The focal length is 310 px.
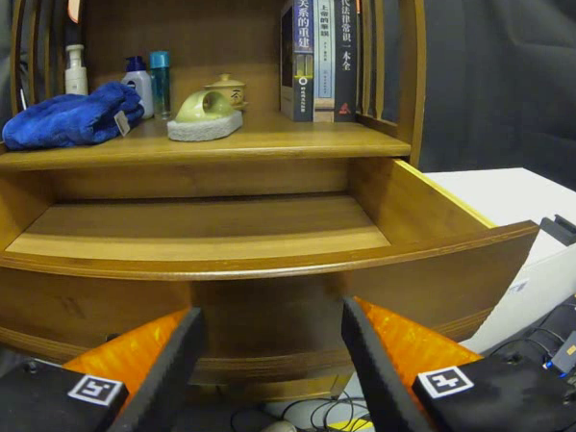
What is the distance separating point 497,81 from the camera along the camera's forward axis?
3.008ft

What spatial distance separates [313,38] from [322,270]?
0.440 meters

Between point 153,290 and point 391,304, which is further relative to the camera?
point 391,304

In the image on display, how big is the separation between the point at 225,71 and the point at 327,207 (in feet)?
1.326

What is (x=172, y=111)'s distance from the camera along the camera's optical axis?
0.613 m

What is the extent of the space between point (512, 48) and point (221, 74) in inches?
46.36

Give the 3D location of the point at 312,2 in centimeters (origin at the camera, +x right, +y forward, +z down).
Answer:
(4.5, 38.3, -37.8)

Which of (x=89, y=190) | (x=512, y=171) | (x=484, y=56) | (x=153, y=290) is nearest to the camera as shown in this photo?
(x=153, y=290)

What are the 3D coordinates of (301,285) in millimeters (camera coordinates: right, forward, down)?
(6, 142, 37)

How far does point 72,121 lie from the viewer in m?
0.301

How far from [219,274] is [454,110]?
1.156 metres

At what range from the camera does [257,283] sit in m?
0.137

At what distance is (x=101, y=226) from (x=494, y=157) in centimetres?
130.5

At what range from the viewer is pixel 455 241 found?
153 millimetres

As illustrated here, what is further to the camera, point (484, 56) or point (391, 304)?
point (484, 56)

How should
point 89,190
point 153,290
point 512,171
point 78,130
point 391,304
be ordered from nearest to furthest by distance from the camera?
point 153,290, point 391,304, point 78,130, point 89,190, point 512,171

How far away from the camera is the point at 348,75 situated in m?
0.456

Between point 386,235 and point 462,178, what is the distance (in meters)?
0.429

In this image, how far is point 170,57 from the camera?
0.550 metres

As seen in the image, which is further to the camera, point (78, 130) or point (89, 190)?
point (89, 190)

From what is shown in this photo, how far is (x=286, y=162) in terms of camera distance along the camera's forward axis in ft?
1.519

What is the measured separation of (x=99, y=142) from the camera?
340mm

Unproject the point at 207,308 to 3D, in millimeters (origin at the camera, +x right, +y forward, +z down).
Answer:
(-38, 142, 52)
